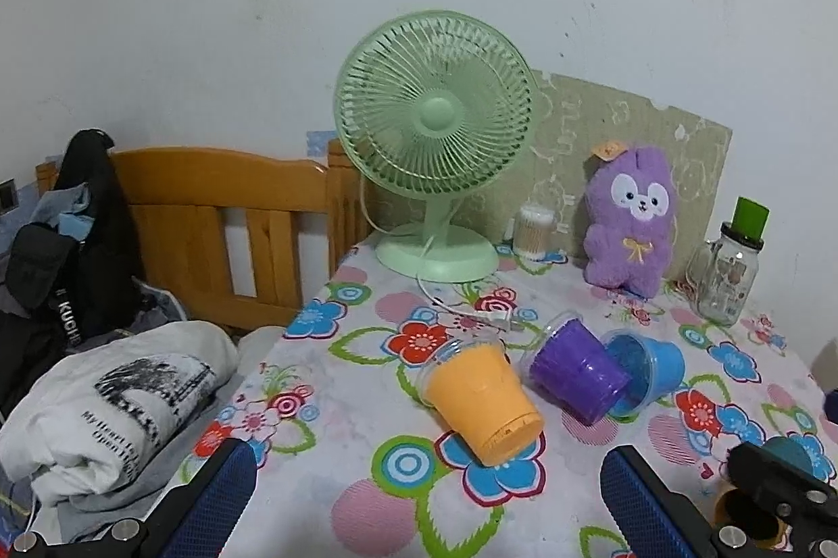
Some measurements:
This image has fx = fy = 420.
If a vertical line swept across the image from left to right, which would it hit last: the purple plush toy or the green fan?
=> the purple plush toy
Is the purple cup near (565, 362)'s center x pixel coordinate greater than the green fan's?
=> yes
Sweeping your gaze up the frame from its lower edge, which would you notice first, the purple plush toy or the purple cup near (565, 362)?
=> the purple cup
To carry the purple plush toy over to the orange cup near (468, 380), should the arm head toward the right side of the frame?
=> no
From the viewpoint of someone looking out from the camera, is the cloth near (89, 425) on their left or right?
=> left
For someone facing the lens head-on, which arm, right or left, would have to reach across their body to touch the cloth near (89, 425)?
=> left
